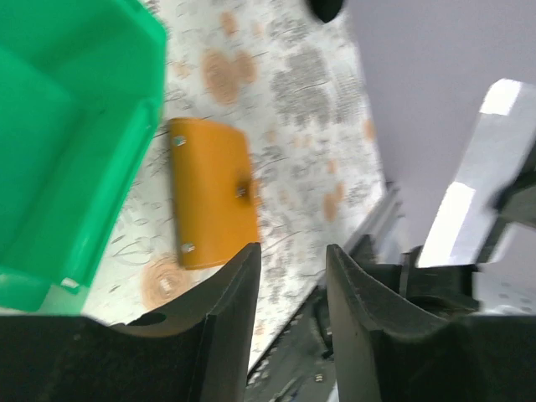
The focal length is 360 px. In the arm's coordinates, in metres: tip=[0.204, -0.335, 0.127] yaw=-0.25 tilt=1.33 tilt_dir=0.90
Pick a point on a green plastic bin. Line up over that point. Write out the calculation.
Green plastic bin: at (54, 63)
Where the gripper would land: (117, 258)
Error right in the picture: about -0.058 m
Error up in the picture: about 0.088 m
Picture right, in the arm's axes = (cos(yaw), sin(yaw)) = (cos(-0.25), sin(-0.25)) = (0.969, -0.247)
Picture up, in the arm's axes = (-sin(yaw), cos(yaw)) = (0.247, 0.969)
Move = error right * picture right + error up * picture up = -0.058 * (0.969, -0.247) + 0.088 * (0.247, 0.969) = (-0.034, 0.100) m
Target = tip + move = (0.204, -0.335) + (-0.034, 0.100) = (0.170, -0.235) m
Length of the move = sqrt((-0.034)^2 + 0.100^2) = 0.106 m
Already lined up (within 0.02 m)? 0.106 >= 0.02, so no
